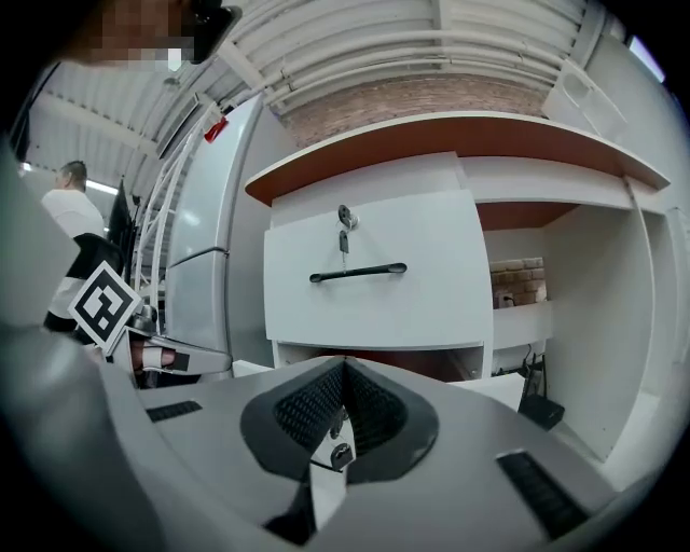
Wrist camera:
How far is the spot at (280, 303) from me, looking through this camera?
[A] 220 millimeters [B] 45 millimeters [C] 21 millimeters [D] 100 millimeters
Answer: [A] 220 millimeters
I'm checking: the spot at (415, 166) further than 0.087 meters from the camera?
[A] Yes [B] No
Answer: [A] Yes
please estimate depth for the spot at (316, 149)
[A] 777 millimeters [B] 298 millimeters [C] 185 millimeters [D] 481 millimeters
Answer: [C] 185 millimeters
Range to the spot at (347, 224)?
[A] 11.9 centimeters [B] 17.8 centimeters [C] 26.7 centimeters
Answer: [B] 17.8 centimeters
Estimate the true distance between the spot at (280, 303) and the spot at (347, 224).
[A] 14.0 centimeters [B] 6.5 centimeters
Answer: [A] 14.0 centimeters
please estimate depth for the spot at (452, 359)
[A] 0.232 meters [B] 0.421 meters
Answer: [A] 0.232 meters
